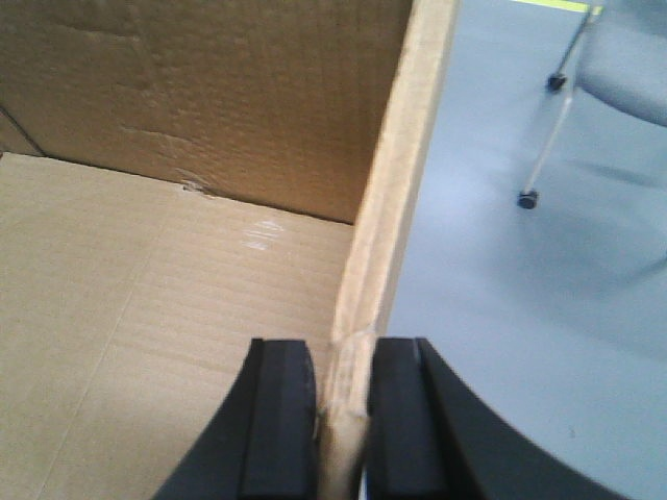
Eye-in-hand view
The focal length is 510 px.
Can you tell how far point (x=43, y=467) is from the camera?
274 mm
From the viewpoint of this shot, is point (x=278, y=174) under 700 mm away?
yes
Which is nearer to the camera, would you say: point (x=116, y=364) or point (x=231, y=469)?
point (x=231, y=469)
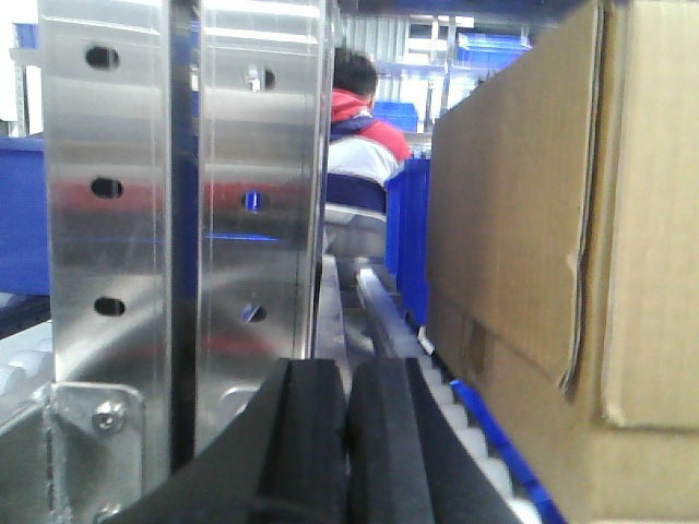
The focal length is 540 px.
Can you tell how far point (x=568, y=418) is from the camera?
233 mm
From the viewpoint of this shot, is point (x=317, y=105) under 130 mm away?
no
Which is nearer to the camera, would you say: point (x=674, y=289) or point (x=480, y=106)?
point (x=674, y=289)
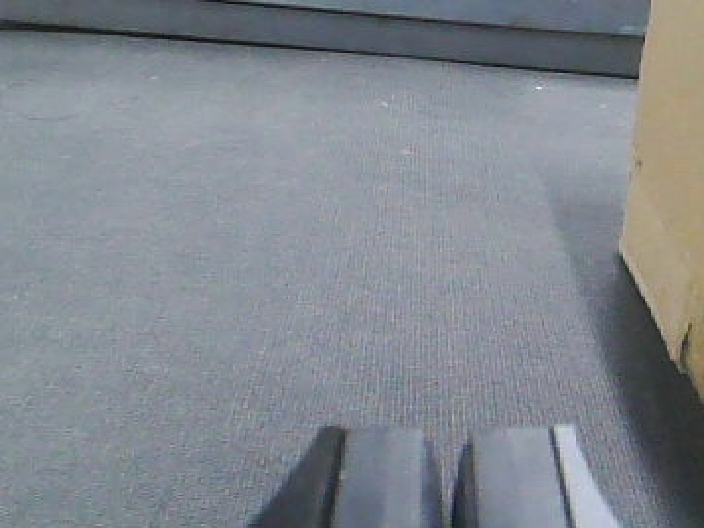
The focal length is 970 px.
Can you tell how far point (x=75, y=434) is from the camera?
380 mm
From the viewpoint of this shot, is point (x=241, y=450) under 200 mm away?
no
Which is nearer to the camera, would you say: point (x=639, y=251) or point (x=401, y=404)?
point (x=401, y=404)
